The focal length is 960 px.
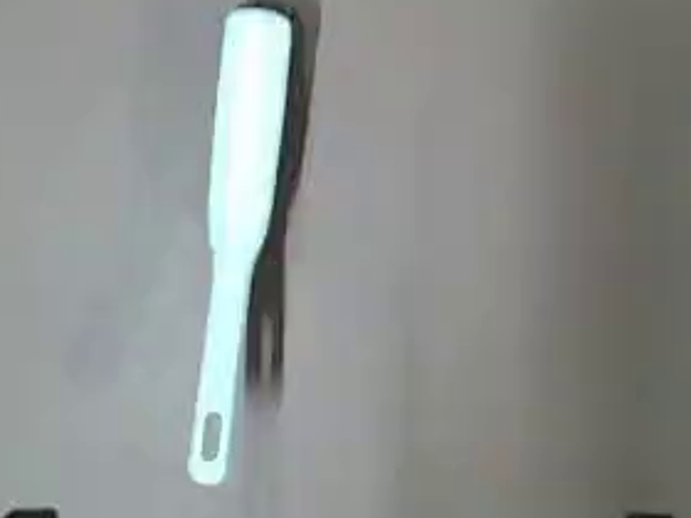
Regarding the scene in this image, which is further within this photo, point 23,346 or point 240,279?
point 23,346

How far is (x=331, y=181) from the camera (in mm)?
614

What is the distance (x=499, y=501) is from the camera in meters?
0.646

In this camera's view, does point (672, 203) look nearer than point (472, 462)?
Yes

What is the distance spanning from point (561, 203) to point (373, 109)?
0.134m

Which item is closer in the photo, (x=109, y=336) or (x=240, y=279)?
(x=240, y=279)

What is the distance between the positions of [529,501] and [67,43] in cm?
42.5

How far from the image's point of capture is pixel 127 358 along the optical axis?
0.648 m

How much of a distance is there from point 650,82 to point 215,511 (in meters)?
0.404

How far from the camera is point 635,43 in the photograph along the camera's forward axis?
584 mm

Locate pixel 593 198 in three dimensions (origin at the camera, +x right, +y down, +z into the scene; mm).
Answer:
(159, -39, 604)

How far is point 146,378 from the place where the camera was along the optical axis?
649 mm

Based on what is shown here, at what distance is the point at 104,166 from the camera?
0.624m

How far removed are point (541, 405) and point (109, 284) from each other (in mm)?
295

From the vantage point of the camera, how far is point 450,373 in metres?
0.632

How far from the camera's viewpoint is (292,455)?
651 millimetres

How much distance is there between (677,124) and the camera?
59.1 cm

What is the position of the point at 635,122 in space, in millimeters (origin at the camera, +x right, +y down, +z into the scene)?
(184, -87, 593)

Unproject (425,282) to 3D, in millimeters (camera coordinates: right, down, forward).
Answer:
(53, 15, 622)

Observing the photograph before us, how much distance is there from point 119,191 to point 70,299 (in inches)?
3.18

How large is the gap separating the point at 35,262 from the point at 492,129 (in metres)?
0.310
